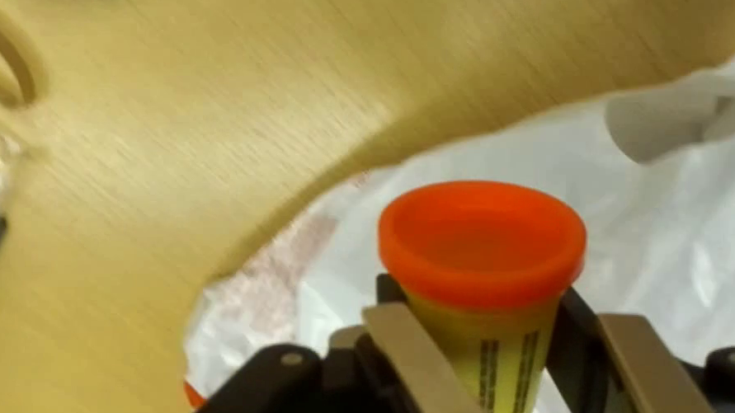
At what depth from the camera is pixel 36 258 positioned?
1.107 feet

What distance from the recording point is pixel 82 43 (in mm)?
292

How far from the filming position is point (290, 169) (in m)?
0.314

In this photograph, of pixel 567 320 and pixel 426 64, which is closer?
pixel 567 320

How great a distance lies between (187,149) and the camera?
311 millimetres

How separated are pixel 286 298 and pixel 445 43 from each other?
0.483 ft

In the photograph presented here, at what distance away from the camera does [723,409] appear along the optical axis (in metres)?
0.115

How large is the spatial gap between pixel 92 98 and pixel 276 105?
0.300 ft

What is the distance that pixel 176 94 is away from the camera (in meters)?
0.300

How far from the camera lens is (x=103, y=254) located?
1.101 feet

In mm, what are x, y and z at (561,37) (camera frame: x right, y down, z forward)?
(90, -78, 285)

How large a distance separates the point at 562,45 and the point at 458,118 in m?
0.058

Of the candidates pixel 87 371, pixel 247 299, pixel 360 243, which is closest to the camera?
pixel 360 243

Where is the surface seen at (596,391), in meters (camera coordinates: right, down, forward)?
(0.050, 0.041, 0.132)

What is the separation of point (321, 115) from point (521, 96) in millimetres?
98

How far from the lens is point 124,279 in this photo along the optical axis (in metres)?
0.342

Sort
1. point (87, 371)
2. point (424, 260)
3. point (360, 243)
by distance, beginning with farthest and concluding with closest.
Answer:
point (87, 371) > point (360, 243) > point (424, 260)

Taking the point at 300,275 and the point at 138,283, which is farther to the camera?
the point at 138,283

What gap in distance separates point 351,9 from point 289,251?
0.121 m

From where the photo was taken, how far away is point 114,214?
12.84 inches

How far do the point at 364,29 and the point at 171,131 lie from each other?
0.360 ft

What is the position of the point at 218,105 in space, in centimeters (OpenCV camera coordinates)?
(-7.4, -5.0, 30.2)

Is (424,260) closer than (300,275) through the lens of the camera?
Yes
